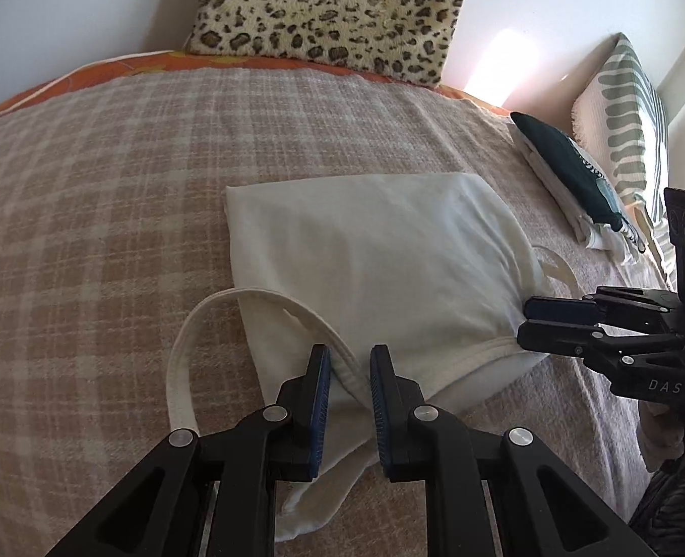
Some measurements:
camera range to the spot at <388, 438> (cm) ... 7.2
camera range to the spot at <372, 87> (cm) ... 32.4
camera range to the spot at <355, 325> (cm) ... 13.4
